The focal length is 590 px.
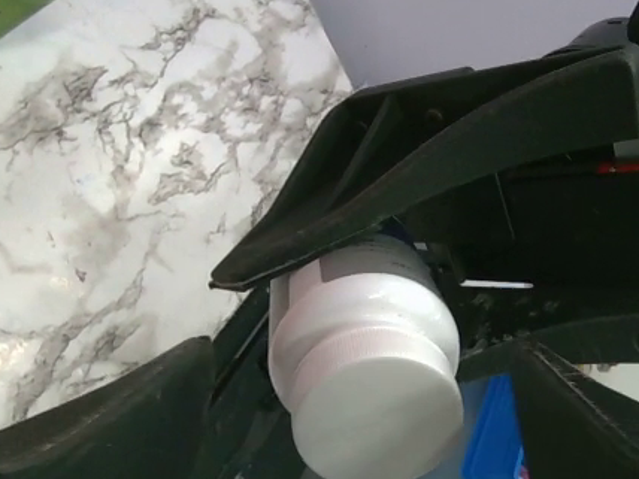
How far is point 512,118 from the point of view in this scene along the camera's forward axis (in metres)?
0.148

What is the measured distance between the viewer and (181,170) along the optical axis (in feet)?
1.603

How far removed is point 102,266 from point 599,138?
35.7cm

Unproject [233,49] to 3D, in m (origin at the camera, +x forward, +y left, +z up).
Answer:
(0.560, 0.077, 0.174)

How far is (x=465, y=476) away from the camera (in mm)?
750

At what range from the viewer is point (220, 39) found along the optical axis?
0.549m

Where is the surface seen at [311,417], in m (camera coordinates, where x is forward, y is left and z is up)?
(0.127, 0.002, -0.039)

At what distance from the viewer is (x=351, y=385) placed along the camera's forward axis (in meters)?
0.125

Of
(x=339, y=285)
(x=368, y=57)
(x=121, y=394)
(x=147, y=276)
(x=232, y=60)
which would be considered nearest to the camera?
(x=121, y=394)

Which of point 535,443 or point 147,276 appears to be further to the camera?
point 147,276

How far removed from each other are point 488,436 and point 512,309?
65.6 cm

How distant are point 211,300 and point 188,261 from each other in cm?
3.7

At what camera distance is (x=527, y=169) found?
0.179 meters

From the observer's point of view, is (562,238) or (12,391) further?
(12,391)

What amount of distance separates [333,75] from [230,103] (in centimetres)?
18.0

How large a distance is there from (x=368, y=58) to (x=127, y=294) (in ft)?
1.450

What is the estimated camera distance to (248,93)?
56.7cm

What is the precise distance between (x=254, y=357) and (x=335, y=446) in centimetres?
39.4

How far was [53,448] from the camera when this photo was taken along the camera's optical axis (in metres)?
0.082

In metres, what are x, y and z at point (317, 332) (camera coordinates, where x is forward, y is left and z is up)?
(0.138, 0.000, -0.022)

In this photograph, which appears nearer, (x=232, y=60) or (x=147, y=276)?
(x=147, y=276)

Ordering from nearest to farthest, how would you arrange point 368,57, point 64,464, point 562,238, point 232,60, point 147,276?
point 64,464
point 562,238
point 147,276
point 232,60
point 368,57

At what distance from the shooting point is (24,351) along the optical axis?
370 millimetres
